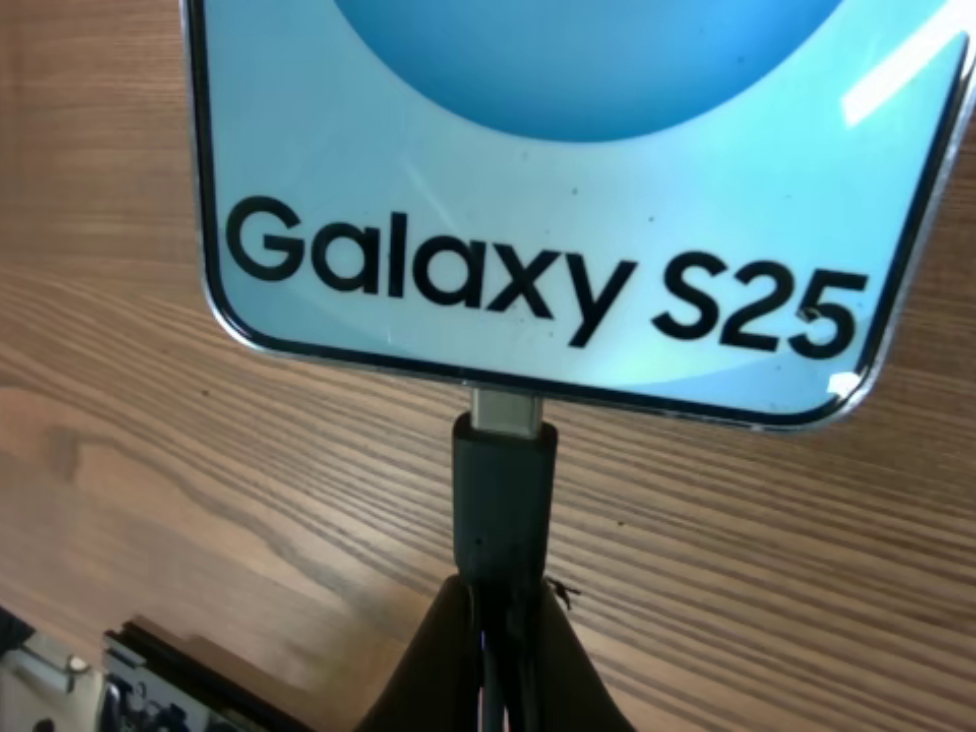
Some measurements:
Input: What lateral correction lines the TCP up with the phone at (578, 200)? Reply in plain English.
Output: It comes to 0.3 inches to the right.
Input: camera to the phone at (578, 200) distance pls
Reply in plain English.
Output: Looks like 2.3 inches.
